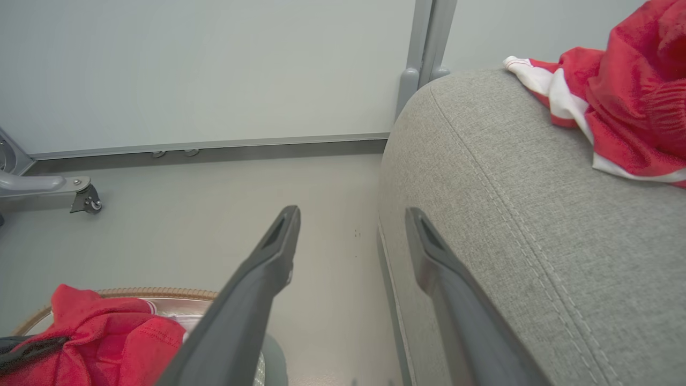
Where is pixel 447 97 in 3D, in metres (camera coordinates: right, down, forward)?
(0.111, -0.101, 0.278)

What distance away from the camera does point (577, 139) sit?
0.19 meters

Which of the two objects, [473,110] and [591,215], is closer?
[591,215]

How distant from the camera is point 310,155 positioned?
2.359 feet

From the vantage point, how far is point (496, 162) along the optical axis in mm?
202

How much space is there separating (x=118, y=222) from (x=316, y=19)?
60.2cm

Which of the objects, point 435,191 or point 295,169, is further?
point 295,169

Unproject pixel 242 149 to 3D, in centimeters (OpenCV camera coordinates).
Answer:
(-28.0, -12.2, 74.0)

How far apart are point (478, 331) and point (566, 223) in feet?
0.46

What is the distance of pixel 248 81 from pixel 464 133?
47.5 cm

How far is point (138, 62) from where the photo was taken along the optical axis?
0.50 meters

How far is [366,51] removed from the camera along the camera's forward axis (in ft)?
1.73

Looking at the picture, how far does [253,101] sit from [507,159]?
20.95 inches

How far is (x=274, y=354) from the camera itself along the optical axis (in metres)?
0.40

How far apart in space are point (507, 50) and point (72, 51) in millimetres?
865

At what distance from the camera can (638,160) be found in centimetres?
15.2

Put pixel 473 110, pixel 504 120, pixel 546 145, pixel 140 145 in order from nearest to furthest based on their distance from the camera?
pixel 546 145 < pixel 504 120 < pixel 473 110 < pixel 140 145

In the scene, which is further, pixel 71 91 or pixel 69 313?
pixel 71 91

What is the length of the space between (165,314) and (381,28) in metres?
0.59

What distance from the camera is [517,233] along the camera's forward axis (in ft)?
0.55

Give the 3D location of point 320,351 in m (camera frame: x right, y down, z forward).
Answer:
(-0.034, 0.244, 0.403)

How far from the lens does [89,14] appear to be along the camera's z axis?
0.43 metres

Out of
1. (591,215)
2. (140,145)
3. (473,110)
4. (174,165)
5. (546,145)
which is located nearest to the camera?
(591,215)
